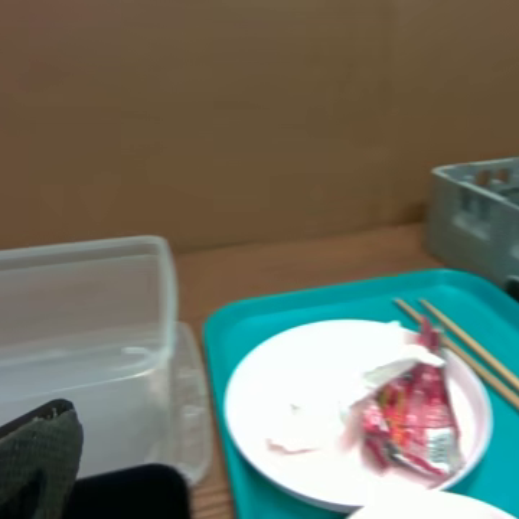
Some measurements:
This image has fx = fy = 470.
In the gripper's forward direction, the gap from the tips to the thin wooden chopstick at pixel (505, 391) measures 0.210 m.
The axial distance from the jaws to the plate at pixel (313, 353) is 0.253 m.
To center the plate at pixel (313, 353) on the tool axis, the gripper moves 0.006 m right and 0.174 m down.
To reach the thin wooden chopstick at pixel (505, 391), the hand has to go right.
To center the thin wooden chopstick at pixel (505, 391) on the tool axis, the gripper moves 0.154 m right and 0.178 m down.
